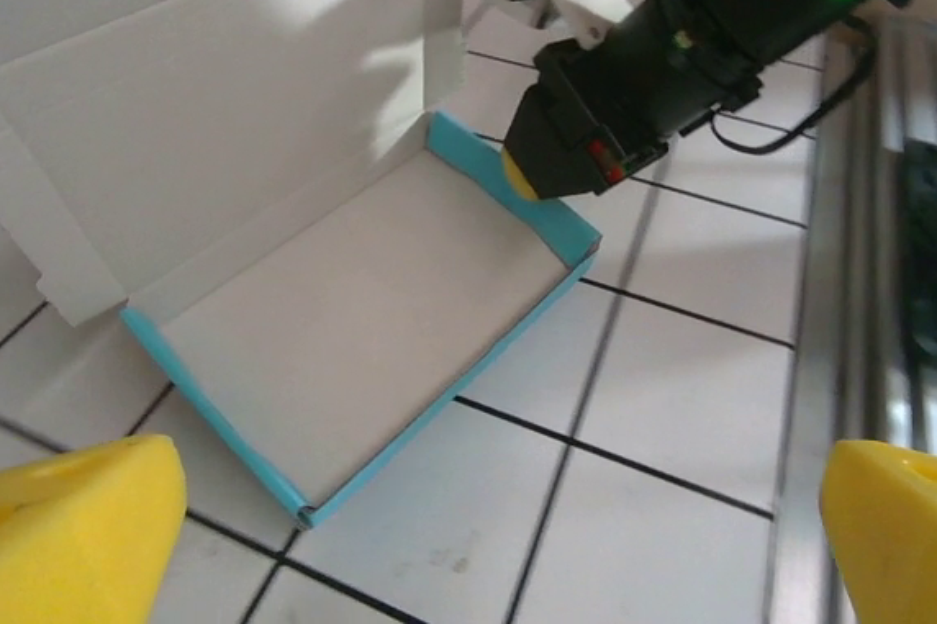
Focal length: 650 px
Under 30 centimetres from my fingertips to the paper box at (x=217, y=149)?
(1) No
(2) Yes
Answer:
2
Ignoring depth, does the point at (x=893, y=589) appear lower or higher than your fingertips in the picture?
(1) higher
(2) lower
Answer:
2
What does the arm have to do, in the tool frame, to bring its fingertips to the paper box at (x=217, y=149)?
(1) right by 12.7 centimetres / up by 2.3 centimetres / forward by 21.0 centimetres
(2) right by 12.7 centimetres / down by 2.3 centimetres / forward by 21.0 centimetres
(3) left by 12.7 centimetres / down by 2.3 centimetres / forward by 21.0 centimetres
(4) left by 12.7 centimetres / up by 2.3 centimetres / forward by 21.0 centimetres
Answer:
3
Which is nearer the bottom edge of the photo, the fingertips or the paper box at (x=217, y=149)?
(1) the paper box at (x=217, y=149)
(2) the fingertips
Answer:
2
